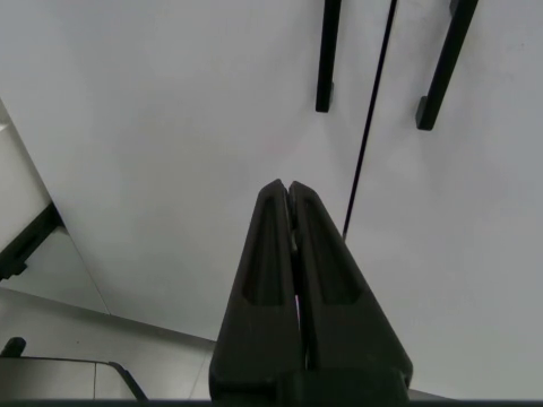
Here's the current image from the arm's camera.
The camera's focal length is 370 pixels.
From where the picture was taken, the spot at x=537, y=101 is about 27.0 cm away.
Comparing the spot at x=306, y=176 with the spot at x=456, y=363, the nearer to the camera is the spot at x=306, y=176.
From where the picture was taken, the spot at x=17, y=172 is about 45.9 cm away.
